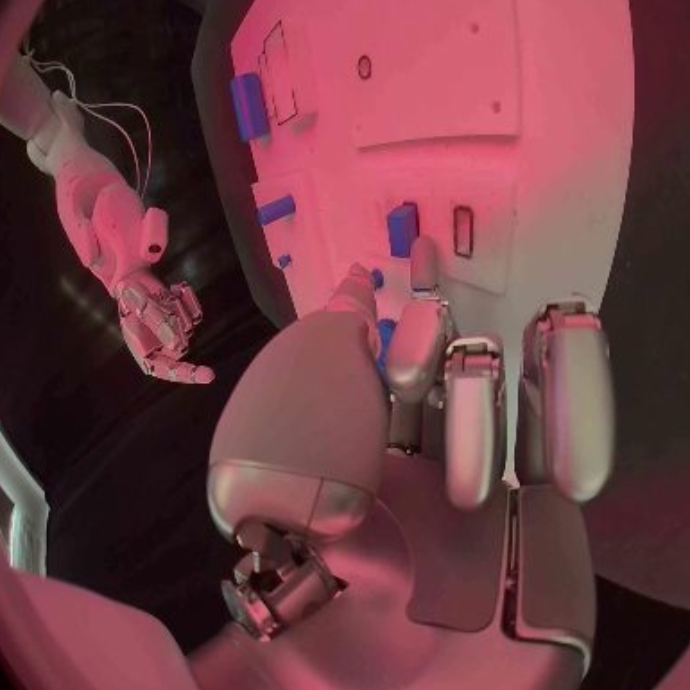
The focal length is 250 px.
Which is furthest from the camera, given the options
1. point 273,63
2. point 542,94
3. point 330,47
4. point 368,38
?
point 273,63

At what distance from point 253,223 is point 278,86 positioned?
28.5 cm

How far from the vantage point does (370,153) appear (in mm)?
150

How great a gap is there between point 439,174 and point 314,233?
0.15 m

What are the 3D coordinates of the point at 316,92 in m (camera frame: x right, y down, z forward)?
(-0.029, -0.161, 0.157)

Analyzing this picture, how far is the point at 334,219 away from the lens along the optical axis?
219 mm

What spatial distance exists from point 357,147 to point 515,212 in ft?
0.38

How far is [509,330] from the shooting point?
128mm

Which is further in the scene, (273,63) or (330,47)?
(273,63)

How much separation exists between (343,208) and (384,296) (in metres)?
0.07

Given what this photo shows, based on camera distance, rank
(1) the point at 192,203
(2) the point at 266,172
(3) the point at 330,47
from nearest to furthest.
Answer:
(3) the point at 330,47
(2) the point at 266,172
(1) the point at 192,203

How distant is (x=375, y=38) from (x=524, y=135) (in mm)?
96

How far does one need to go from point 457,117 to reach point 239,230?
0.56m

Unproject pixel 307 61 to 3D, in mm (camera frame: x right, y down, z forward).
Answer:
(-38, -178, 144)

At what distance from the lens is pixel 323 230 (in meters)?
0.24

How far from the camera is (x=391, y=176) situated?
0.14 metres

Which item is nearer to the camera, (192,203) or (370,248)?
(370,248)

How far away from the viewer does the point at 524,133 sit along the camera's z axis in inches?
2.88

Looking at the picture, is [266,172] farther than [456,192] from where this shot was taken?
Yes

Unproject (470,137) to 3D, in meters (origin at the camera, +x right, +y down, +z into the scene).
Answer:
(0.061, -0.083, 0.094)

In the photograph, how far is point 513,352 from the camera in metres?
0.13

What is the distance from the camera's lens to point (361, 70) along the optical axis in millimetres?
114

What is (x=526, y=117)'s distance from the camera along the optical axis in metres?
0.07
